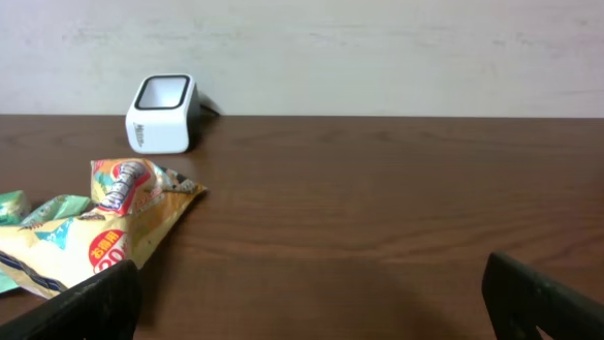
Tell me the distance between the camera and the spot at pixel (x=29, y=239). Roughly is fine.
Answer:
236 millimetres from the camera.
The spot at pixel (x=331, y=206) closer than 900 millimetres to the lens?
Answer:
Yes
Say which is more distant from the camera: the spot at pixel (x=540, y=336) or the spot at pixel (x=341, y=43).
Answer:
The farther one is the spot at pixel (x=341, y=43).
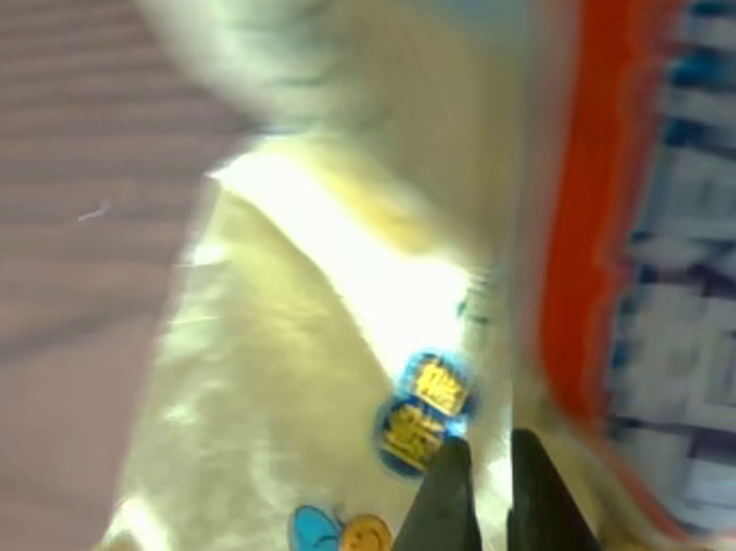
Tell me the distance between the camera and the spot at pixel (x=389, y=68). Roughly is fine.
Answer:
115 millimetres from the camera.
The spot at pixel (x=606, y=207) closer than 200 millimetres to the lens?
Answer:
Yes
Say which is more distant from the camera: the spot at pixel (x=726, y=44) or the spot at pixel (x=157, y=387).
Answer:
The farther one is the spot at pixel (x=157, y=387).
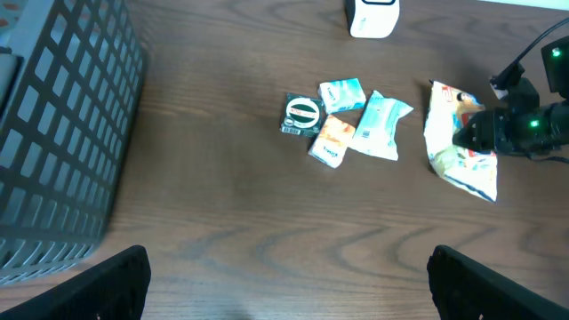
Tell me the distance between the camera and the spot at pixel (x=435, y=273). Roughly is fine.
Answer:
92 millimetres from the camera.
The spot at pixel (x=140, y=227) closer than 700 millimetres to the lens?
Answer:
Yes
Say which is more distant from the camera: the spot at pixel (x=12, y=54) or the spot at pixel (x=451, y=145).
Answer:
The farther one is the spot at pixel (x=451, y=145).
